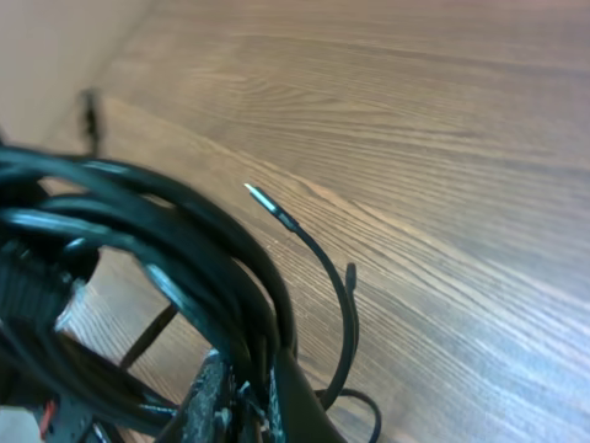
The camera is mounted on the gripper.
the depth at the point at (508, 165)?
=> 39.5 cm
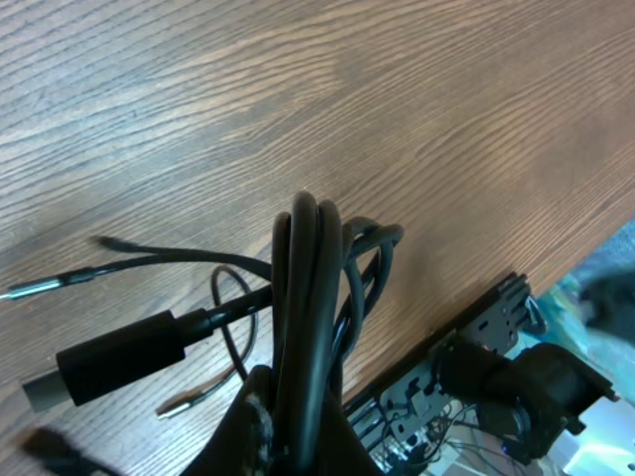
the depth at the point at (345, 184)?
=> 43.1 cm
